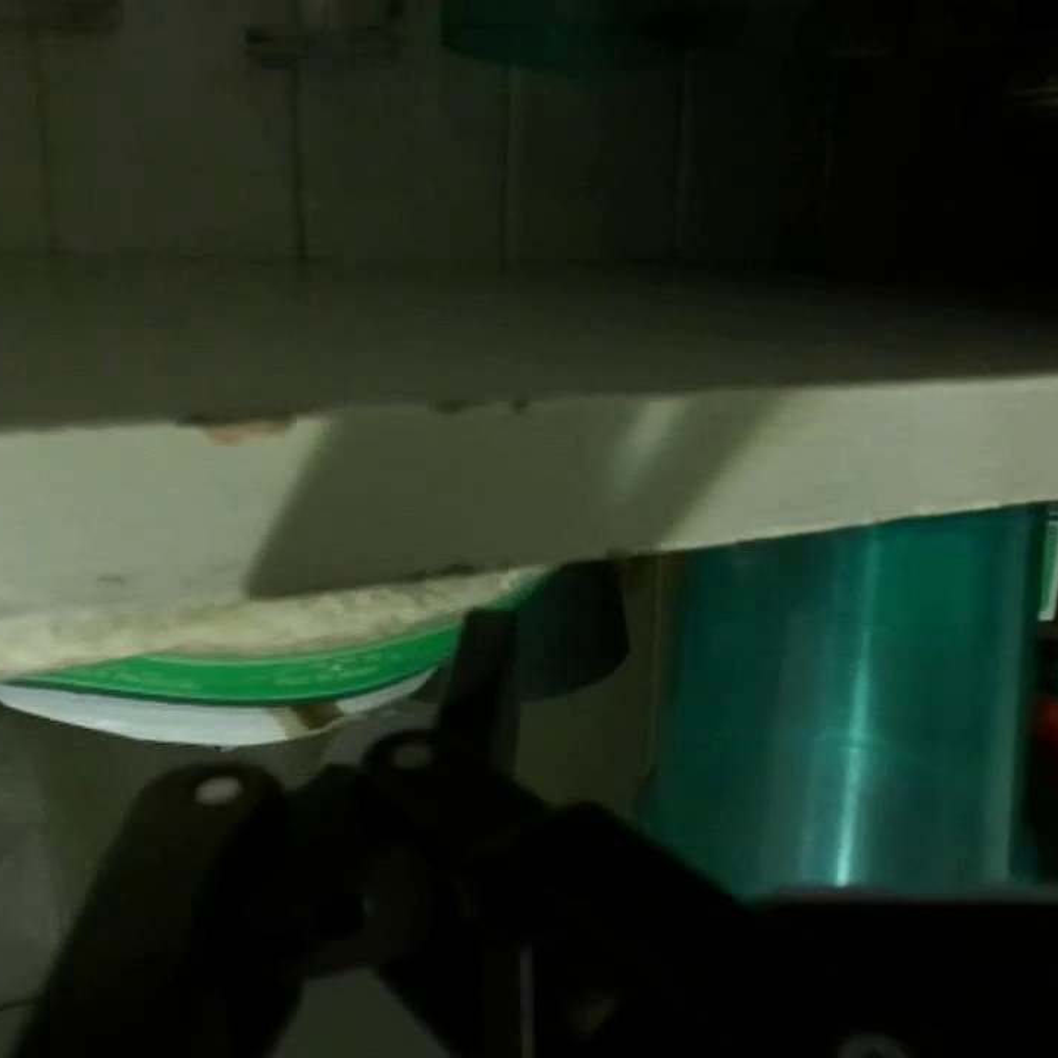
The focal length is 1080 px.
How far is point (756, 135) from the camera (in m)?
0.464
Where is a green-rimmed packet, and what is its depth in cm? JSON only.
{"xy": [238, 667], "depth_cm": 17.3}
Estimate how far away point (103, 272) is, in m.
0.291
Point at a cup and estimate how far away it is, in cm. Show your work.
Position in the image: (850, 706)
Opposite edges: (660, 680), (1028, 709)
Apparent size = √((1028 - 660)² + (709 - 680)²) = 369 px
Actual size ≈ 7.1 cm
Depth = focal length · actual size / apparent size = 1080 · 7.1 / 369 = 20.8 cm
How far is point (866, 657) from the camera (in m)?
0.192
